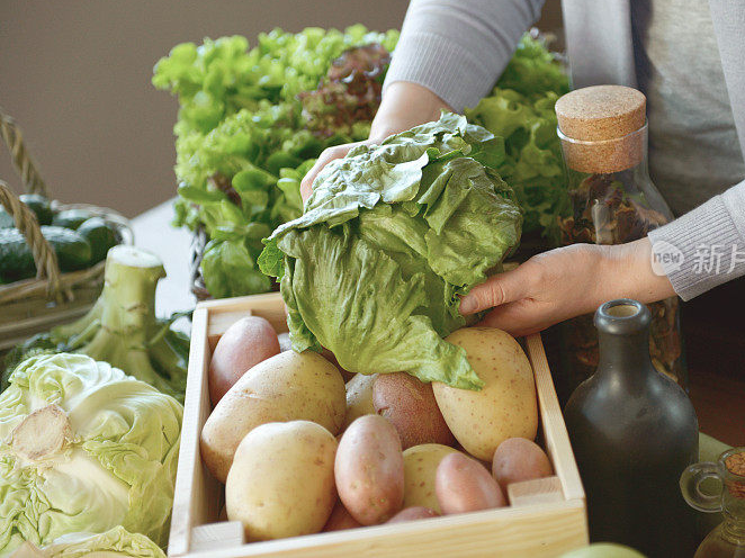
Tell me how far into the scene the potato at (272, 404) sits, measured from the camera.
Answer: Its depth is about 86.6 cm.
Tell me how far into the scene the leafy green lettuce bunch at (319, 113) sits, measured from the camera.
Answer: Its depth is about 126.1 cm.
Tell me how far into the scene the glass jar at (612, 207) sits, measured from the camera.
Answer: Its depth is about 98.0 cm.
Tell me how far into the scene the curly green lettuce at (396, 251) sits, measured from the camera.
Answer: Its depth is about 88.4 cm.
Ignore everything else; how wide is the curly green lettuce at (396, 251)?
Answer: Maybe 18.8 cm.
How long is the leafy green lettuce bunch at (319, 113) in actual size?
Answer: Roughly 37.9 cm at its longest.
